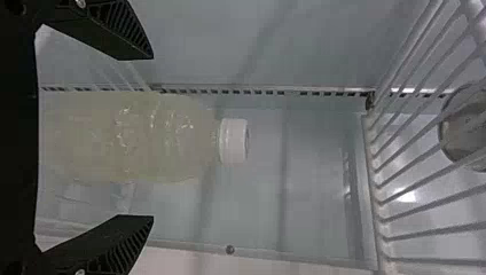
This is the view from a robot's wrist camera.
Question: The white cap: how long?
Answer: 29 mm.

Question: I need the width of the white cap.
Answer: 19 mm.

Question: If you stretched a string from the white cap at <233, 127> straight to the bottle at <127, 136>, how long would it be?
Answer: 65 mm.

